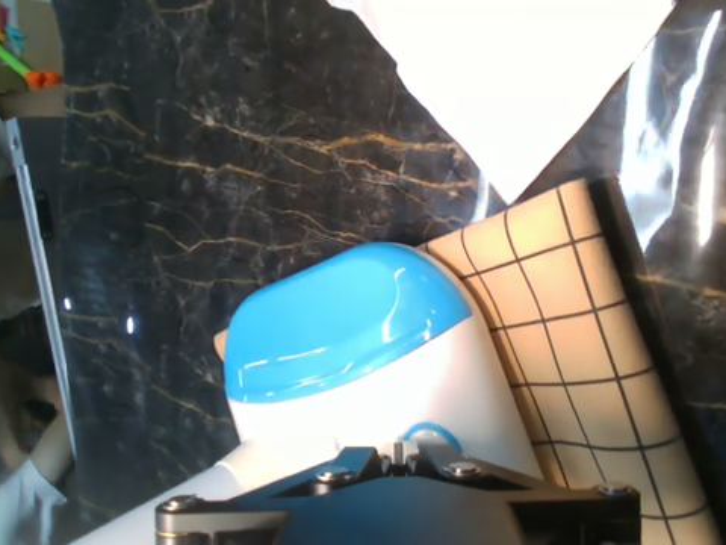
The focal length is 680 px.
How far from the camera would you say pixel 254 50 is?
330 millimetres

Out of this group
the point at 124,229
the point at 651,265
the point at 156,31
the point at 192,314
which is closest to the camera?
the point at 651,265

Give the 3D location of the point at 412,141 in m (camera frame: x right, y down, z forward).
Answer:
(0.020, -0.054, 0.279)

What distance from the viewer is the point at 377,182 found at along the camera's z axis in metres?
0.295

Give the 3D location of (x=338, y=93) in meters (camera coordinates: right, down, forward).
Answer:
(-0.011, -0.079, 0.301)

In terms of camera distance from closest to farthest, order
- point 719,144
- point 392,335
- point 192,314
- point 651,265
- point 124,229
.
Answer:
point 719,144, point 651,265, point 392,335, point 192,314, point 124,229

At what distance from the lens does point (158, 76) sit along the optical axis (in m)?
0.382

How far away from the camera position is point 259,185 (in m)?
0.345

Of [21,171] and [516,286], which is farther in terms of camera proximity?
[21,171]

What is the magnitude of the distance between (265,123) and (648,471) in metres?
0.228

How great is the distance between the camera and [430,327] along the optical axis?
0.842 ft

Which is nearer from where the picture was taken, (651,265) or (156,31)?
(651,265)

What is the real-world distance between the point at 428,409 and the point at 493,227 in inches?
2.87

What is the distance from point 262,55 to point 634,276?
0.200 meters

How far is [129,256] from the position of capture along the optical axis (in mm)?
432

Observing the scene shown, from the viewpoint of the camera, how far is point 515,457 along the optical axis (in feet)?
0.833

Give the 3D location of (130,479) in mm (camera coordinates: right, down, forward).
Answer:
(-157, 140, 480)

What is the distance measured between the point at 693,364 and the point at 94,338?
0.387 metres

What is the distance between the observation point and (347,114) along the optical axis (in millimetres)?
300

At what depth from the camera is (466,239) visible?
256 mm

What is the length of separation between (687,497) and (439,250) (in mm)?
122

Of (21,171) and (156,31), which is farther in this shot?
(21,171)

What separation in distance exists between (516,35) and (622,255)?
0.085m
